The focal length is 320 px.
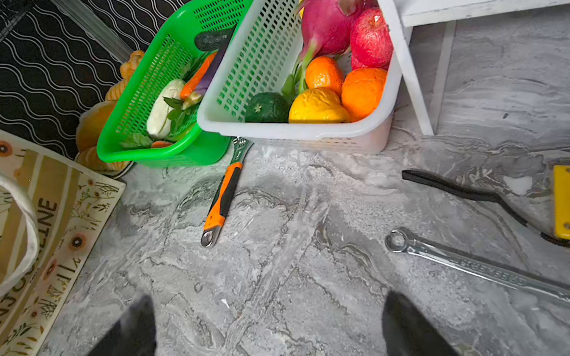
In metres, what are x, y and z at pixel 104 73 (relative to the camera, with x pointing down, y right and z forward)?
(-0.269, -0.494, 0.834)

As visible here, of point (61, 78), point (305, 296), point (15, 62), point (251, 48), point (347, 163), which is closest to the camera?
point (305, 296)

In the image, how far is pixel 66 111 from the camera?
0.759 metres

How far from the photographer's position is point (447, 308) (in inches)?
11.78

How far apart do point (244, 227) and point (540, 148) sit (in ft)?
1.092

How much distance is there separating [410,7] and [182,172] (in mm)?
440

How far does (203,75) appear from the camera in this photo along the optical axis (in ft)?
2.002

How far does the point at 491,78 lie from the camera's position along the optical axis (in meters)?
0.362

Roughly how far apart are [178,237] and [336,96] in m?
0.304

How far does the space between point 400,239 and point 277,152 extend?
206mm

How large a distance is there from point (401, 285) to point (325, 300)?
0.077m

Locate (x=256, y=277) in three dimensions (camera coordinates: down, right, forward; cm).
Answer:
(10.7, -3.5, 40.2)

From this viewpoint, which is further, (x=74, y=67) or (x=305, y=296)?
(x=74, y=67)

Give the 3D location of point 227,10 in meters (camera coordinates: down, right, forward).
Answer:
(-0.329, -0.121, 0.634)

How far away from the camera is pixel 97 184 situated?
0.599m

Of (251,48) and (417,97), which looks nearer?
(417,97)

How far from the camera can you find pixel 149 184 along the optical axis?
1.952 ft

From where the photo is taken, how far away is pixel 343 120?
1.134 ft

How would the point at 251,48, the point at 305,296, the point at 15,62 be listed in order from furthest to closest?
the point at 15,62, the point at 251,48, the point at 305,296

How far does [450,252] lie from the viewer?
0.313 metres

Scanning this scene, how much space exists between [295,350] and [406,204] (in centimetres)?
17.6

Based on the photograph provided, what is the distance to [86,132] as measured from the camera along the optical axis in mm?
714

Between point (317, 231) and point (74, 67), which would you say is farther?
point (74, 67)
